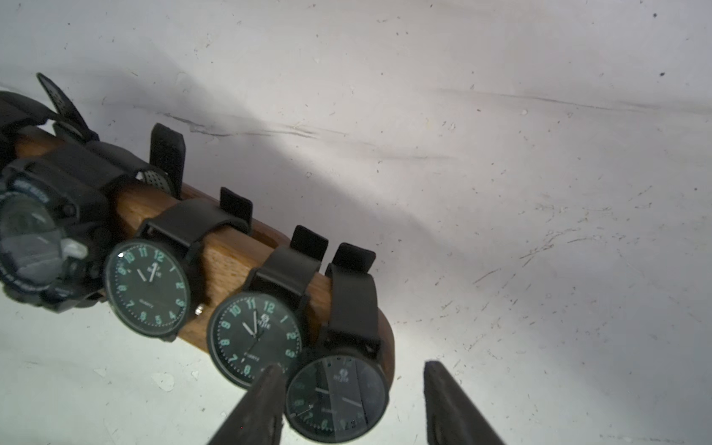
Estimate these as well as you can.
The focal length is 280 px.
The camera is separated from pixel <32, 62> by 213 mm.
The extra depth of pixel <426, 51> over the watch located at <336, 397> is 108 mm.
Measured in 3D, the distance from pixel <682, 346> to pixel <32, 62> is 512 mm.
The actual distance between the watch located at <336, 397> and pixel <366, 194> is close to 129 mm.
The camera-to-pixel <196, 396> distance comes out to 199 mm.
